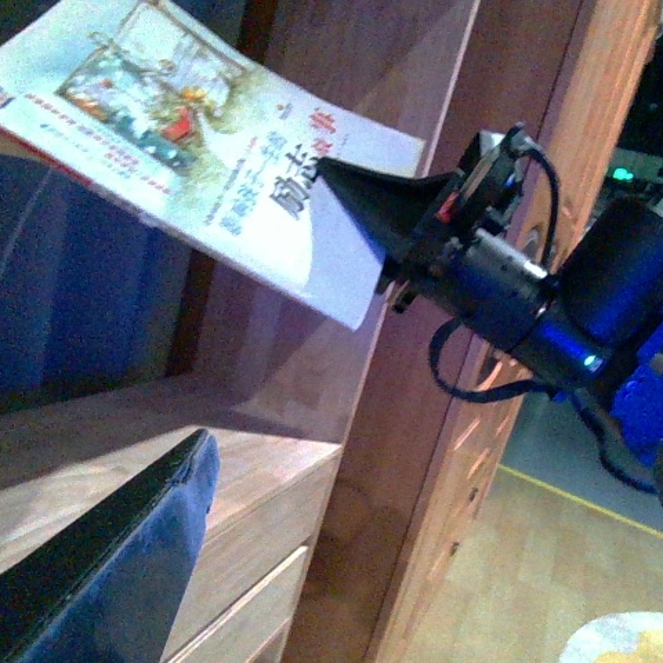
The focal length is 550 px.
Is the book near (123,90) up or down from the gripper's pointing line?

Up.

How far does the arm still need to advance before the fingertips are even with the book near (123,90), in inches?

~10.4 in.

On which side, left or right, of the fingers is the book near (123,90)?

Left.

